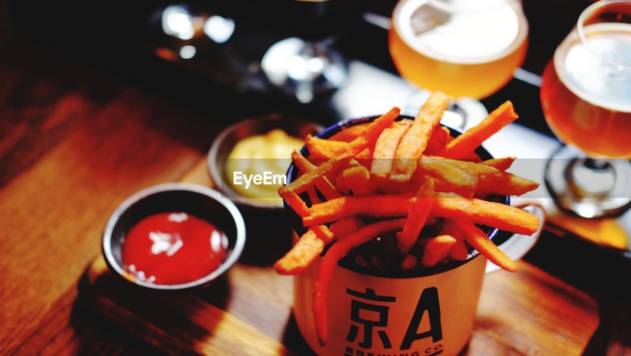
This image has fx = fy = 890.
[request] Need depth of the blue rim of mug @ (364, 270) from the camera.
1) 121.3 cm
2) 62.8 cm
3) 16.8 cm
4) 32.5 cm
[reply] 4
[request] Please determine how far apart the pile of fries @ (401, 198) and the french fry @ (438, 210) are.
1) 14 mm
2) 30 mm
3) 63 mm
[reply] 1
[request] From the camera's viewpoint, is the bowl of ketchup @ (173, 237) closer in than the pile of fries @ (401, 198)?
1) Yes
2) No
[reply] 2
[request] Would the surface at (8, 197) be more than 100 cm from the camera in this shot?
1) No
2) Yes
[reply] 1
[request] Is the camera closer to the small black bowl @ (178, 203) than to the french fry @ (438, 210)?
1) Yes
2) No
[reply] 2
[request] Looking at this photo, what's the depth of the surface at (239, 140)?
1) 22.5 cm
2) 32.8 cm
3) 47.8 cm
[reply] 3
